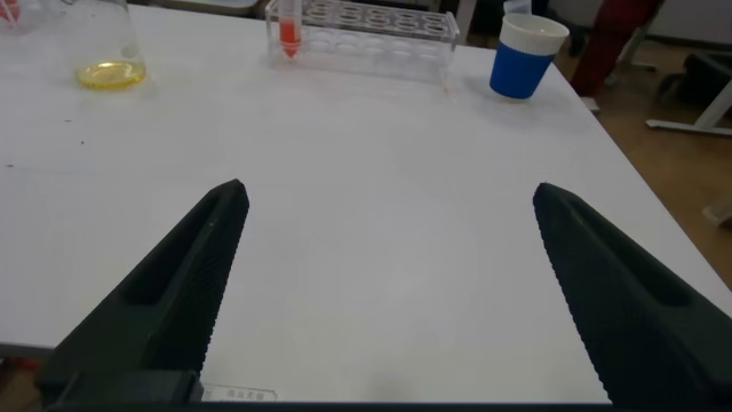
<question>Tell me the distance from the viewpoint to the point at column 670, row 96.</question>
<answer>2.400 meters</answer>
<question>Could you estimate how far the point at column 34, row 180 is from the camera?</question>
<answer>0.308 meters</answer>
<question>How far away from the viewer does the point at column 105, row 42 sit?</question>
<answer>0.390 meters</answer>
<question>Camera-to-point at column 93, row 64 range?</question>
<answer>0.397 meters</answer>
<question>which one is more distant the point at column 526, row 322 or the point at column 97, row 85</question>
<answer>the point at column 97, row 85</answer>
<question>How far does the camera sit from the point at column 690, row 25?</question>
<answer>3.210 meters</answer>
